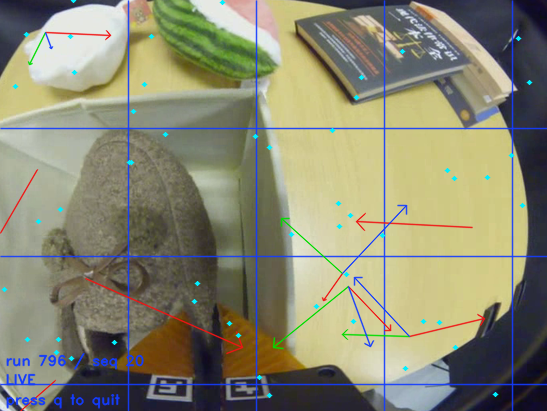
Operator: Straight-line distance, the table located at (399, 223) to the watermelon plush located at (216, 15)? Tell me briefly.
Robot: 0.348 metres
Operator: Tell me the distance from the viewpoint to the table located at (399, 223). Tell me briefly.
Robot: Close to 0.308 metres.
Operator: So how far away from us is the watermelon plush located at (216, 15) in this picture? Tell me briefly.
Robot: Around 0.189 metres.
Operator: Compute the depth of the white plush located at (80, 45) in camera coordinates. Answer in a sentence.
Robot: It's about 0.178 metres away.
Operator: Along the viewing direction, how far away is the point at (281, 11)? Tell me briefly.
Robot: Approximately 0.356 metres.
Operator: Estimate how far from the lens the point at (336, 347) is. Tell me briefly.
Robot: 0.265 metres.
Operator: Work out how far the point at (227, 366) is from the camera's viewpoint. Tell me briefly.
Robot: 0.082 metres, roughly.
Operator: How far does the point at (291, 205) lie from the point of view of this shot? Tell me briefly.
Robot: 0.284 metres or so.
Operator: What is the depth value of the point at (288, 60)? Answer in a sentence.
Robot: The depth is 0.329 metres.
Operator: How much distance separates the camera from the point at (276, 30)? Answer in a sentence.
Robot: It's roughly 0.237 metres from the lens.
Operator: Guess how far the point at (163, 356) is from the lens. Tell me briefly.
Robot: Maybe 0.082 metres.
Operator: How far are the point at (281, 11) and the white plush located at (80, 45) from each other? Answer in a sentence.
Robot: The distance is about 0.371 metres.
